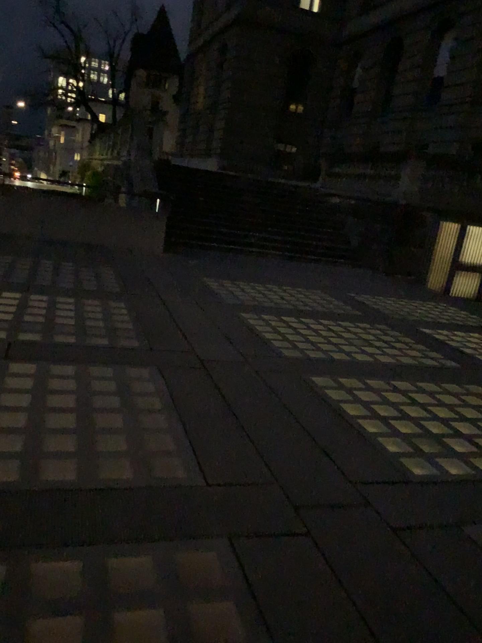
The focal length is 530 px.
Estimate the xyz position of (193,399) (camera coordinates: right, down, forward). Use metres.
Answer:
(-0.32, 0.58, 3.64)

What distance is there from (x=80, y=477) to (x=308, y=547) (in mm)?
1125

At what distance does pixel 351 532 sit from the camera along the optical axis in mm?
2473

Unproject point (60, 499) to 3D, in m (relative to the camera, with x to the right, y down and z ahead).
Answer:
(-0.79, 0.82, 2.34)

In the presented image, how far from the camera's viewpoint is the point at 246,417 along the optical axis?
3.51 metres

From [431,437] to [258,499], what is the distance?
1.65 metres

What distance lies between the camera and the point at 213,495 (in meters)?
2.58

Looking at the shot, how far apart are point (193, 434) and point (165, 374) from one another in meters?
0.91

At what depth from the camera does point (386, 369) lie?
4969 mm

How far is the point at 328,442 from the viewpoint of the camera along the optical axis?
335cm

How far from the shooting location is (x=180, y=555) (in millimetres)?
2123

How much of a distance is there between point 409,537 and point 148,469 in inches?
51.5

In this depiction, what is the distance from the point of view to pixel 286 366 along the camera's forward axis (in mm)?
4594

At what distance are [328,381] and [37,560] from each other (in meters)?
2.87

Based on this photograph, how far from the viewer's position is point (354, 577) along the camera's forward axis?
218 cm

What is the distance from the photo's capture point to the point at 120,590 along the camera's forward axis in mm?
1899

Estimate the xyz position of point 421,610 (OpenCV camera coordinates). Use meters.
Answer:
(0.71, 1.15, 2.07)
